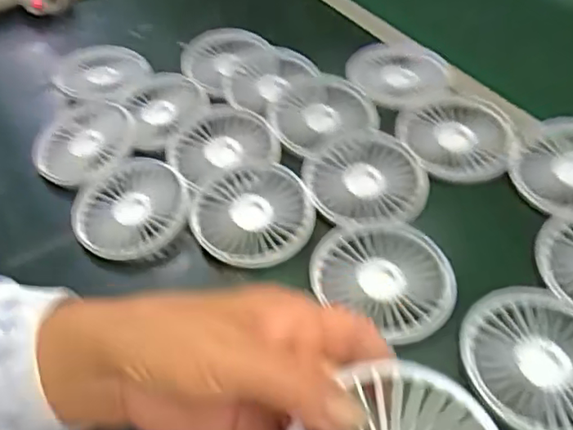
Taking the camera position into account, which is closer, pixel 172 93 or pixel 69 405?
pixel 69 405

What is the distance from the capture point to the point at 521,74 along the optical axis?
0.611 metres

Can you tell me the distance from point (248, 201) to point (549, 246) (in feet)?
0.679

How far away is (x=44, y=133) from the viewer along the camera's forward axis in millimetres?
496

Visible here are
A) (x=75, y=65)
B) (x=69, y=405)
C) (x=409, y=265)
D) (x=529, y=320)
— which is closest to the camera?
(x=69, y=405)

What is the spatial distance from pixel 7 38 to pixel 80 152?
0.263 metres

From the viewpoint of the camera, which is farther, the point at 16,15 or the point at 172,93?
the point at 16,15

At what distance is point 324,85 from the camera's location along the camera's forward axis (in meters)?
0.496

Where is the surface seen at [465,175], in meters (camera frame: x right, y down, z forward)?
(0.131, -0.029, 0.428)

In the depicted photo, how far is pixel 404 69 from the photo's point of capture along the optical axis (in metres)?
0.523

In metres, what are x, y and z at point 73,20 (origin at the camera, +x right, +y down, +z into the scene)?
(-0.236, -0.216, 0.620)

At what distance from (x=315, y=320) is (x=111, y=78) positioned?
0.378 m

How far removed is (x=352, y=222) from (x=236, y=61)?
0.223 m

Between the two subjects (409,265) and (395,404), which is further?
(409,265)

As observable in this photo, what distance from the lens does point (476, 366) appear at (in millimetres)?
329

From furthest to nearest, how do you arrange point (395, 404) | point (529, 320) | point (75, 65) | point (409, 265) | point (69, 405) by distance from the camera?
point (75, 65) → point (409, 265) → point (529, 320) → point (69, 405) → point (395, 404)

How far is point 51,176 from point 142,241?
0.111 meters

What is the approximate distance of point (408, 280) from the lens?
1.227 ft

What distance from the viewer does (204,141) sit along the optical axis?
467 mm

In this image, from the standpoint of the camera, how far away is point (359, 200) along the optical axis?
428 millimetres

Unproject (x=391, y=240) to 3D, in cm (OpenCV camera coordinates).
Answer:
(7.1, 1.8, 39.3)

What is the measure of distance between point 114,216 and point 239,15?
0.331 metres

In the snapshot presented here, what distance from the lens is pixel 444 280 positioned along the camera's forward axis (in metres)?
0.372
